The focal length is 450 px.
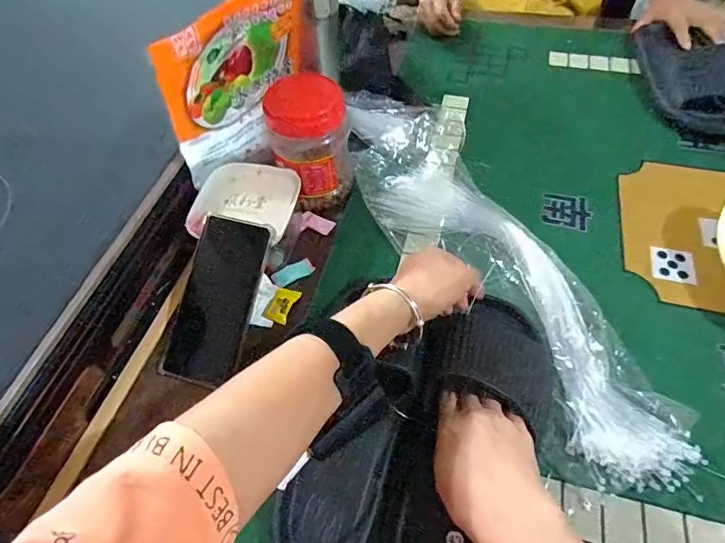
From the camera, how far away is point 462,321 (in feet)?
1.45

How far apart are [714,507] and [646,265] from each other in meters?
0.24

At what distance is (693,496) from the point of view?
1.200 ft

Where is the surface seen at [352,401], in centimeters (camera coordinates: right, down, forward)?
(-0.7, 9.6, 33.1)

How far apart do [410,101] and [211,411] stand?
1.794 feet

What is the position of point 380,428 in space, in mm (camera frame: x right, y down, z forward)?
(15, 132, 376)

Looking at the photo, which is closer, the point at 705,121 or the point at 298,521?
the point at 298,521

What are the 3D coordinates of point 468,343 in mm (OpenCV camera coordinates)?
(103, 70, 434)

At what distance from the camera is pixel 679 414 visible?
15.25 inches

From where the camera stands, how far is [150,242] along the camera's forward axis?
0.46 meters

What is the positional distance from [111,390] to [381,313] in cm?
29.3

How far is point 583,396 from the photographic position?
399mm

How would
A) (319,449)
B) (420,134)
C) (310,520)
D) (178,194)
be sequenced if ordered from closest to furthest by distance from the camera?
(319,449), (310,520), (178,194), (420,134)

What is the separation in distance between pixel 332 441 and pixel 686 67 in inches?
27.95

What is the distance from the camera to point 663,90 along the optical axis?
0.62m

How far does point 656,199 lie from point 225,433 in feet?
1.81

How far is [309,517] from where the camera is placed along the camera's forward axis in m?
0.35

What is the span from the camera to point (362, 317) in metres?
0.32

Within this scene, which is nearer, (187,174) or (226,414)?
(226,414)

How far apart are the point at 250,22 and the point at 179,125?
11.7 centimetres

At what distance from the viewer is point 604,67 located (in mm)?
699

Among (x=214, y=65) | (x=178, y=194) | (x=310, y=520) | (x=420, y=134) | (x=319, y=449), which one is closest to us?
(x=319, y=449)

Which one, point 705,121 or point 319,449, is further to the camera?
point 705,121
